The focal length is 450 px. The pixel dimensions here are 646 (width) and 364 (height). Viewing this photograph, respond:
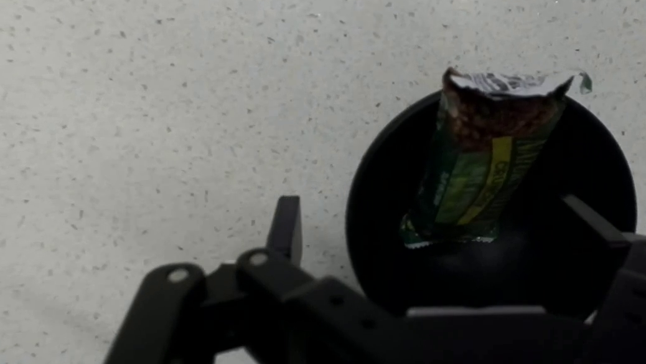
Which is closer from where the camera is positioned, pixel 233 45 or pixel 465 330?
pixel 465 330

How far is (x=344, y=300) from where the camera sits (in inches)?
3.55

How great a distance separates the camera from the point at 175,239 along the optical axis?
0.854 ft

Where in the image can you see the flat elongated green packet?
(482, 171)

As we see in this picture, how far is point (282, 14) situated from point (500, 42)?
0.113 metres

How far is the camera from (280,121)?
243 mm

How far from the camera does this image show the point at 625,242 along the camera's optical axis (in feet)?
0.390

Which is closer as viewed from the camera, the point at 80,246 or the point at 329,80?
the point at 329,80

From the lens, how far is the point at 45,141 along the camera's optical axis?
0.248 meters

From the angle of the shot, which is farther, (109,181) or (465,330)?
(109,181)

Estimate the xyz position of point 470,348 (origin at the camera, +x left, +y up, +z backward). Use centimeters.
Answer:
(-2.7, -3.1, -8.4)

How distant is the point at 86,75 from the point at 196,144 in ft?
0.217

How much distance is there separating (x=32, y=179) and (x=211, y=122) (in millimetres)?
104

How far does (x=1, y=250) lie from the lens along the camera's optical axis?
264mm

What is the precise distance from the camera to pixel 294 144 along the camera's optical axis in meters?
0.246

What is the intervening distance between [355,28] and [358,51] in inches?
0.45

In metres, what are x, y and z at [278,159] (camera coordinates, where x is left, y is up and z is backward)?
(0.024, 0.013, -0.248)

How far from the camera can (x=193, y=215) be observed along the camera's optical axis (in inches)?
10.11
